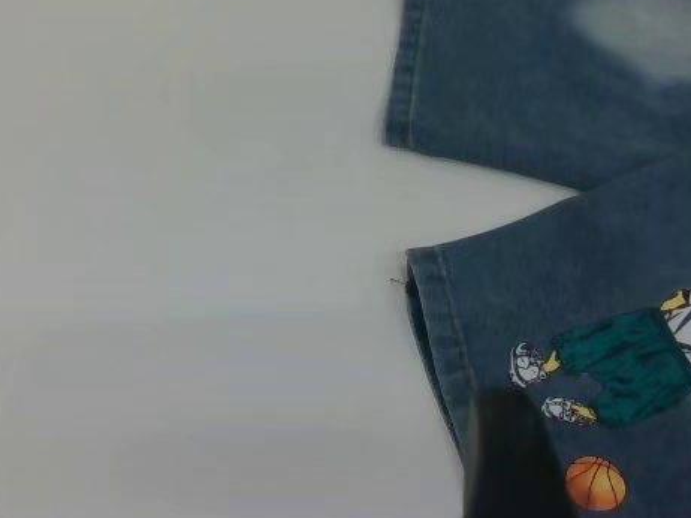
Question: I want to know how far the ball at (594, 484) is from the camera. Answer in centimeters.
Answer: 44.5 cm

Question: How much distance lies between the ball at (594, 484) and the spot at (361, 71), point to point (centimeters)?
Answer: 31.0 cm

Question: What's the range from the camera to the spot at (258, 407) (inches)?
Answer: 18.7 in

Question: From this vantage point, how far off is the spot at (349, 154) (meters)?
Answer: 0.573 m

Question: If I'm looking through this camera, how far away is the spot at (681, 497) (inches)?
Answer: 17.2 in

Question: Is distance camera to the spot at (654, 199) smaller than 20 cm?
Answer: no

